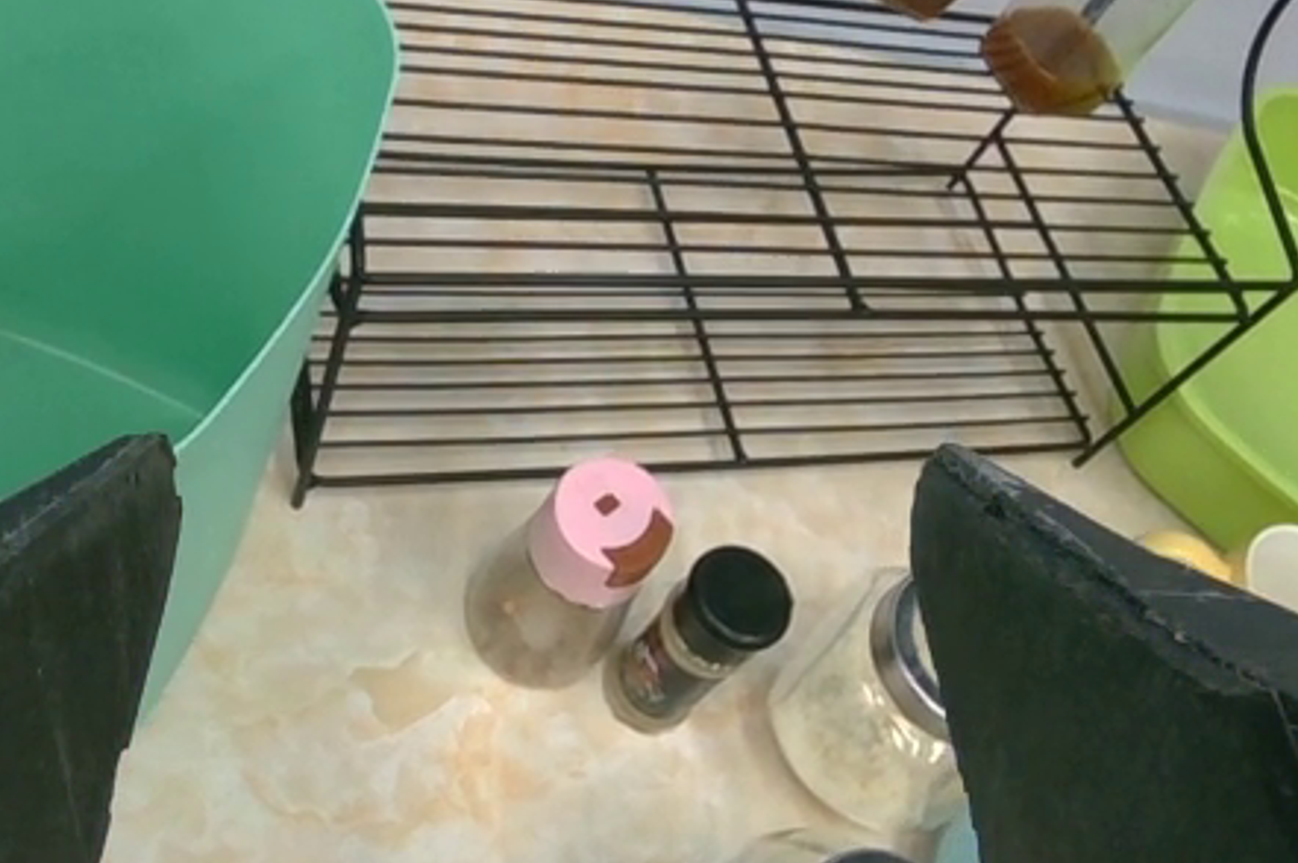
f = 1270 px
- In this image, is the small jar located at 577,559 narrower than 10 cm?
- Yes.
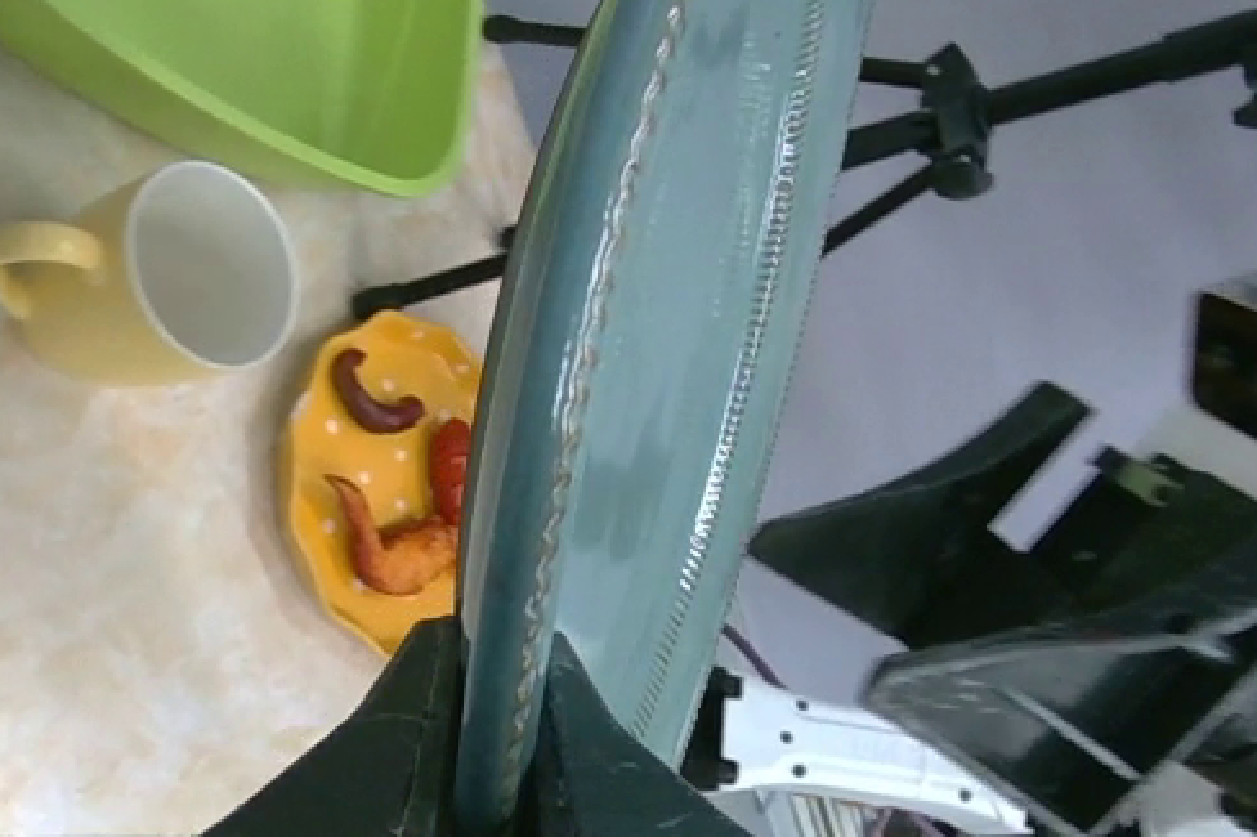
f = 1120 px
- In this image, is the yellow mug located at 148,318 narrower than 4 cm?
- No.
